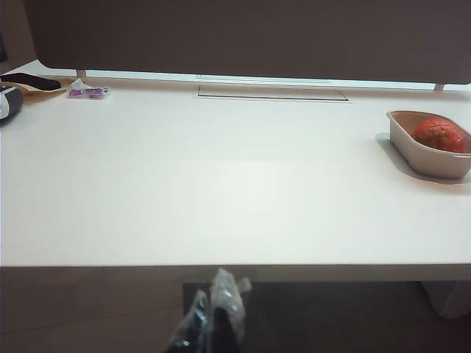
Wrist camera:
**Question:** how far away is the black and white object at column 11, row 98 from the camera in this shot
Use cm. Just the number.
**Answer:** 59.0

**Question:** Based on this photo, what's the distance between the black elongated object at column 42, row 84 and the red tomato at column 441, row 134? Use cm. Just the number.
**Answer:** 81.4

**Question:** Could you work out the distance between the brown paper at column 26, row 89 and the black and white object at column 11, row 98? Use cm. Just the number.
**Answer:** 10.3

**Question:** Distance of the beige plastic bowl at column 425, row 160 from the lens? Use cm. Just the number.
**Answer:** 48.5

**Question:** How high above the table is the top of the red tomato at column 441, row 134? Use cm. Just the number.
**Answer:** 7.3

